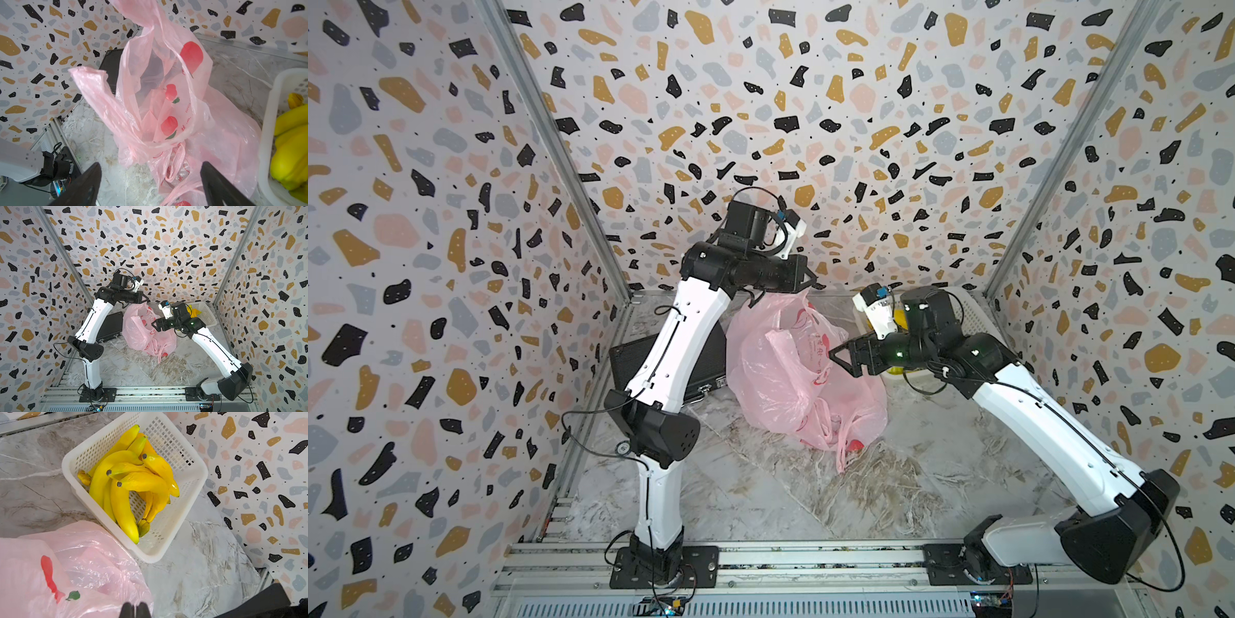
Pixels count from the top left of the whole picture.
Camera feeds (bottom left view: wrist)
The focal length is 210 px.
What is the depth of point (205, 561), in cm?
61.3
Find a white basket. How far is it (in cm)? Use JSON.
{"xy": [164, 428], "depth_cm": 59.1}
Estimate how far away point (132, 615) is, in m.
0.083
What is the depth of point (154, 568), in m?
0.520
